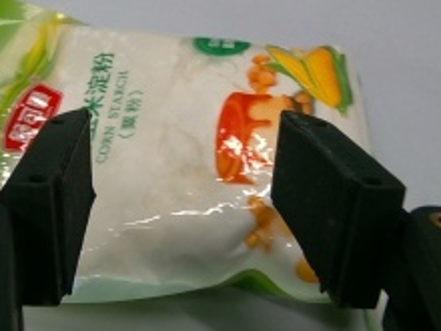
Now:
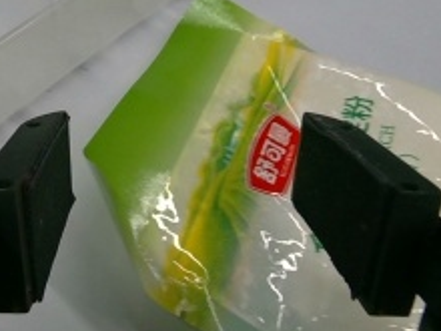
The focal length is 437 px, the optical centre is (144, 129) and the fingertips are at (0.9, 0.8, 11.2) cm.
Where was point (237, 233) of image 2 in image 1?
out of view
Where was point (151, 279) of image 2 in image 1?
out of view
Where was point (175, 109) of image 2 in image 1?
out of view
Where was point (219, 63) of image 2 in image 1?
out of view
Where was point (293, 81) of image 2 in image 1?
[57, 53]
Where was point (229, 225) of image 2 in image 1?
out of view
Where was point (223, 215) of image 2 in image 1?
out of view
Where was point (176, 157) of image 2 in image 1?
out of view
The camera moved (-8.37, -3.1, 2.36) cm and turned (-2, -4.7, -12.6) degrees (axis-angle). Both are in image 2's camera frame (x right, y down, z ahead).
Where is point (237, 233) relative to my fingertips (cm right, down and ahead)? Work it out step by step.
In image 1: out of view, so can't triangulate
Estimated depth ≈ 15.0 cm
Right of the camera = (x − centre x) × depth ÷ focal length = (237 − 144) × 15.0 ÷ 437 = 3.2 cm
Down from the camera = (y − centre y) × depth ÷ focal length = (233 − 129) × 15.0 ÷ 437 = 3.6 cm
From the fingertips = (right, down, depth) − fingertips = (3.2, 3.6, 15.0) − (0.9, 0.8, 11.2) = (2.3, 2.8, 3.8) cm
Is that point where the fingertips would close? no
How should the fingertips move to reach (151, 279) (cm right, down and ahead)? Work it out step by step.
In image 1: out of view, so can't triangulate
Estimated depth ≈ 13.3 cm
Right of the camera = (x − centre x) × depth ÷ focal length = (151 − 144) × 13.3 ÷ 437 = 0.2 cm
Down from the camera = (y − centre y) × depth ÷ focal length = (279 − 129) × 13.3 ÷ 437 = 4.6 cm
From the fingertips = (right, down, depth) − fingertips = (0.2, 4.6, 13.3) − (0.9, 0.8, 11.2) = (-0.7, 3.8, 2.1) cm
Is that point where the fingertips would close? no
